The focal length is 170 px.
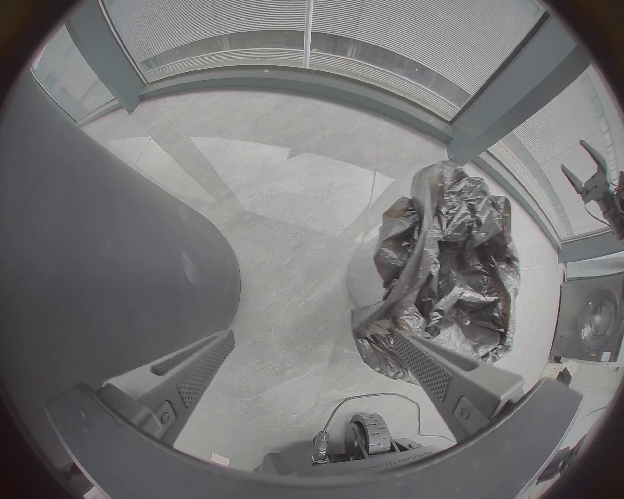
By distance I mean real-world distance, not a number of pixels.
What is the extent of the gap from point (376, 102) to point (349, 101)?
0.292ft

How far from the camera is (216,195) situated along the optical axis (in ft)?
1.23

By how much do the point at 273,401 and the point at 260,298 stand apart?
265mm

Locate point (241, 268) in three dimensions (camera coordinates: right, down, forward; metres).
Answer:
(-0.155, 0.040, 0.357)

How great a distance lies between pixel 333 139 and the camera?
0.42 metres

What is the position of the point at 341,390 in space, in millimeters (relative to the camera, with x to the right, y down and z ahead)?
(71, 337, 332)

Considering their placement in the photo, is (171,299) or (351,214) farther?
(351,214)

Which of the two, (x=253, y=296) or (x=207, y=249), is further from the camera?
(x=253, y=296)

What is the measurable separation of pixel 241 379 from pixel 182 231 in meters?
0.37

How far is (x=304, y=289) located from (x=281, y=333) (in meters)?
0.11

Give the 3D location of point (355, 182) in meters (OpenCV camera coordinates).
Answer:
(0.111, -0.173, 0.404)

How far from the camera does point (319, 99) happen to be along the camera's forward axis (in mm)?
443

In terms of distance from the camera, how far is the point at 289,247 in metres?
0.37

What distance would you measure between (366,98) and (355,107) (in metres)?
0.05

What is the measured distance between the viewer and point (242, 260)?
0.36 m

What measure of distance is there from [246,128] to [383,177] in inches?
16.42

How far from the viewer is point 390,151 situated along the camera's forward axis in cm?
42.9

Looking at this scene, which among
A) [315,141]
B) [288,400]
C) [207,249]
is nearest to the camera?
[207,249]

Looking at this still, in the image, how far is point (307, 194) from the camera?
1.280 feet

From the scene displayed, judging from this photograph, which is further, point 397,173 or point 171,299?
point 397,173

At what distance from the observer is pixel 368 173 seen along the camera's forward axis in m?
0.41

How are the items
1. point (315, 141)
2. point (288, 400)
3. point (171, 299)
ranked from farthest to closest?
point (315, 141), point (288, 400), point (171, 299)

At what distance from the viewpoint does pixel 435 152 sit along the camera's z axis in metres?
0.45
